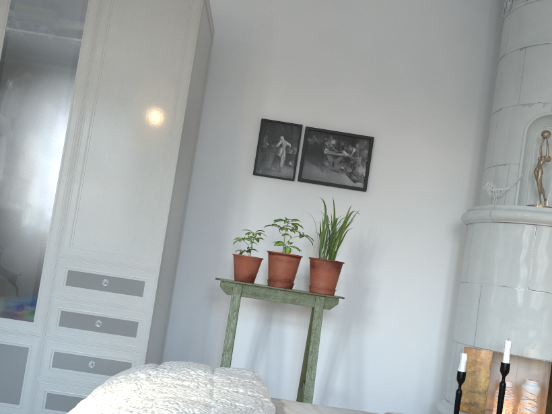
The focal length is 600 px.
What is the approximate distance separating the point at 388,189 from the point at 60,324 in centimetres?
199

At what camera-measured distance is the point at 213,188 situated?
11.7ft

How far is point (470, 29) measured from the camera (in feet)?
12.2

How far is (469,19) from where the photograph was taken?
373 centimetres

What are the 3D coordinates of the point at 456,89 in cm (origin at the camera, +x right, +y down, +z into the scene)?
(110, -71, 368)

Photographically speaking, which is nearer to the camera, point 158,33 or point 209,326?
point 158,33

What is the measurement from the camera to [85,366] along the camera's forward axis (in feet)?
8.92

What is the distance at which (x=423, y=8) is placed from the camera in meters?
3.72

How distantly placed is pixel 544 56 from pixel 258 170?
1.64 meters

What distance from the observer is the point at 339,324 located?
351 cm

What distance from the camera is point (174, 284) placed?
11.0 ft

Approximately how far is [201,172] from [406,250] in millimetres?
1310

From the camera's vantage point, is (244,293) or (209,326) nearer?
(244,293)

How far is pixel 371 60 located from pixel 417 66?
29 cm

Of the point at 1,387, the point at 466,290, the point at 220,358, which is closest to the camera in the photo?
the point at 1,387

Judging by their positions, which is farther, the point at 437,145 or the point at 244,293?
the point at 437,145

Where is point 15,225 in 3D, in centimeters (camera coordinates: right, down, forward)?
(-232, 16, 531)

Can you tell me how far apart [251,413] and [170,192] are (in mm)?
1870

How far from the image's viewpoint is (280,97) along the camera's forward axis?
3634mm

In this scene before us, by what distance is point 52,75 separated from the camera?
5.75m

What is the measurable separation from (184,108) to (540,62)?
178 cm

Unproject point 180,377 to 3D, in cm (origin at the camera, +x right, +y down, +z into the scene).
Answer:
(-21, 38, 132)

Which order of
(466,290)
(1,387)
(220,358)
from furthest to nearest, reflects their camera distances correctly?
1. (220,358)
2. (466,290)
3. (1,387)
